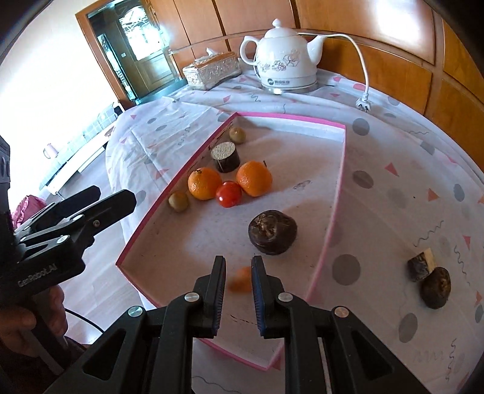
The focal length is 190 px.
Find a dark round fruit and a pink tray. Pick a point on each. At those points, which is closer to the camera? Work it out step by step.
Dark round fruit: pixel (273, 230), depth ~ 15.9 cm
Pink tray: pixel (172, 248), depth ~ 20.2 cm
Compare the depths: 15.9 < 20.2
Closer to the camera: dark round fruit
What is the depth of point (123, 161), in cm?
37.2
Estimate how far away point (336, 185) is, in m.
0.20
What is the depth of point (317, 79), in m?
0.37
